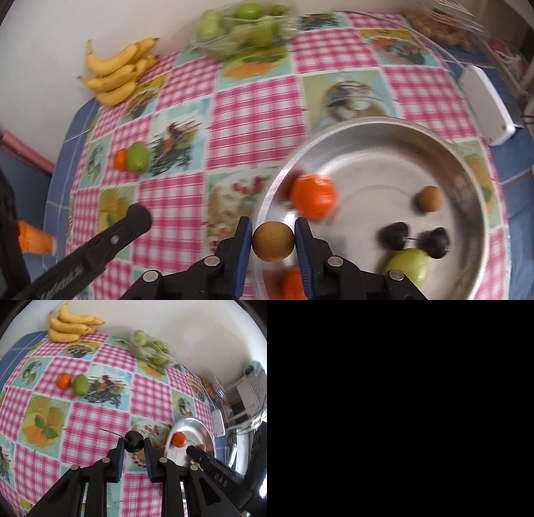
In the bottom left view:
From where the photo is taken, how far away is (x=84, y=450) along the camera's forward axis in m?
0.163

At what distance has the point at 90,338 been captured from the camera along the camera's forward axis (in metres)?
0.282

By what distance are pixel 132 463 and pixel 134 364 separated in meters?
0.276

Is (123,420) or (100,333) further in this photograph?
(100,333)

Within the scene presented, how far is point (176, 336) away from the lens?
312mm

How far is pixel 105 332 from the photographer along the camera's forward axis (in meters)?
0.311

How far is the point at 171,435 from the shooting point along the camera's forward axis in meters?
0.203

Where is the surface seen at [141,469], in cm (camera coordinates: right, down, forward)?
(1.8, 11.1, 18.8)

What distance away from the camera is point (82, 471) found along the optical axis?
69 millimetres

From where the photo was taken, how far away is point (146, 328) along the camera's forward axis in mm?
300

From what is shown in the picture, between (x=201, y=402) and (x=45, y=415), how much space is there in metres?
0.516

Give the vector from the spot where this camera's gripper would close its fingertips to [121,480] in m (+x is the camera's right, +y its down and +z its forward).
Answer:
(-0.021, 0.089, 0.035)

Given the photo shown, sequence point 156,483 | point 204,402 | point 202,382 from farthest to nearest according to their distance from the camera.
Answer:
point 202,382 → point 204,402 → point 156,483

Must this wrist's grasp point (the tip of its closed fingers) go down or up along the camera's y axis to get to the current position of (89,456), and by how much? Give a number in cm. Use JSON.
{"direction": "down", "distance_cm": 4.0}

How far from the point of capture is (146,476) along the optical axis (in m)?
0.185

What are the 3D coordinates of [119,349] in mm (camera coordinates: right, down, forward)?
(-49, -231, 305)

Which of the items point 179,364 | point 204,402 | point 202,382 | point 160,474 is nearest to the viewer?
point 160,474

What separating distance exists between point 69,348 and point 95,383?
18.2 cm

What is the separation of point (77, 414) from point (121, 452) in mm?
138

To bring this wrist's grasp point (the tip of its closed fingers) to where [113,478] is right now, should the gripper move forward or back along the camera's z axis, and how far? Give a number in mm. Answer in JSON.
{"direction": "back", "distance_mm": 65}

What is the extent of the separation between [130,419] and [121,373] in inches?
5.15

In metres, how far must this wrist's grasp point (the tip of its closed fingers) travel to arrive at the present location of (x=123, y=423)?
0.085

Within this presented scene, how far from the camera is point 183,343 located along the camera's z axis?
1.089ft

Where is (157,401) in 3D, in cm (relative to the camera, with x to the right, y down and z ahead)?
(6.5, -3.5, 26.8)

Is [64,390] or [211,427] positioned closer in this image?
[64,390]

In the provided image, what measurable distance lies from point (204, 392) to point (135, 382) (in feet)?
1.307

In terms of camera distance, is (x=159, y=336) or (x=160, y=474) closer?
(x=160, y=474)
